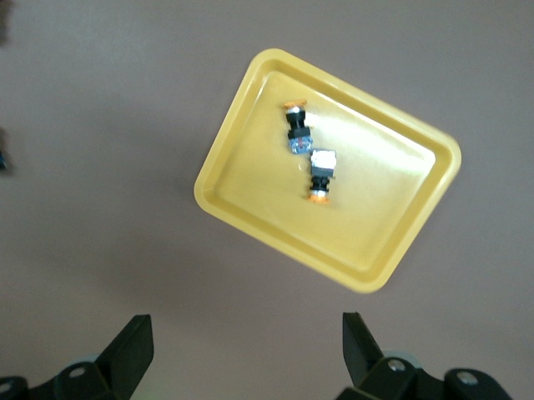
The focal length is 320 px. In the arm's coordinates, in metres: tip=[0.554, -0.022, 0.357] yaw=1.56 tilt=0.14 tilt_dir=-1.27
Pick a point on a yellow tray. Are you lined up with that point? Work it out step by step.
Yellow tray: pixel (397, 164)
Going straight down, the gripper lands at: (289, 203)
Gap right in the image ≈ 0.163 m
Gap up in the image ≈ 0.061 m
Image right, in the arm's axes = (cos(yaw), sin(yaw)) = (cos(1.56), sin(1.56)) = (0.011, 1.000)
Image up, in the arm's axes = (-sin(yaw), cos(yaw)) = (-1.000, 0.011)
Move = gap right × image right + gap up × image up = 0.163 × (0.011, 1.000) + 0.061 × (-1.000, 0.011) = (-0.059, 0.164) m
Goal = tip + move = (0.554, -0.022) + (-0.059, 0.164) = (0.495, 0.142) m
Length of the move = √((-0.059)² + 0.164²) = 0.174 m
Lined up (within 0.02 m)? 0.174 ≥ 0.02, so no
